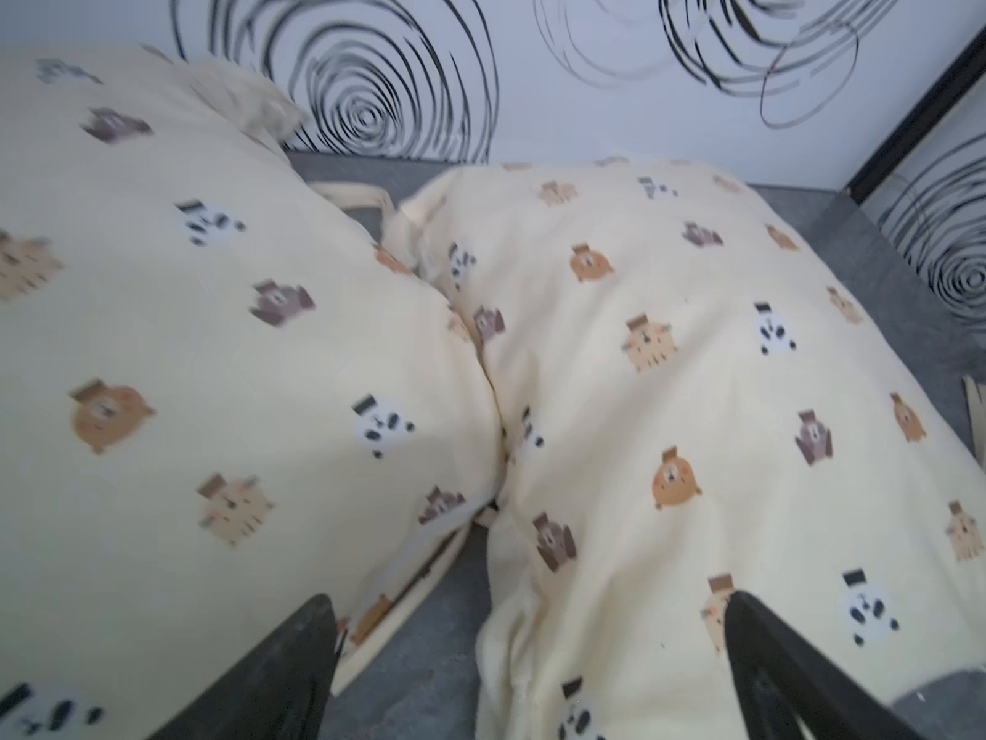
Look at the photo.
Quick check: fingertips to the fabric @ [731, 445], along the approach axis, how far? 11.1cm more.
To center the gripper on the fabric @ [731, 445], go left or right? Right, that's it.
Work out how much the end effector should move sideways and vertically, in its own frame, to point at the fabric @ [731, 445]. Move 10.4cm to the right and 4.0cm down.
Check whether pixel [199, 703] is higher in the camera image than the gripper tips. No.
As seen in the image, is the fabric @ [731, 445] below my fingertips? No.
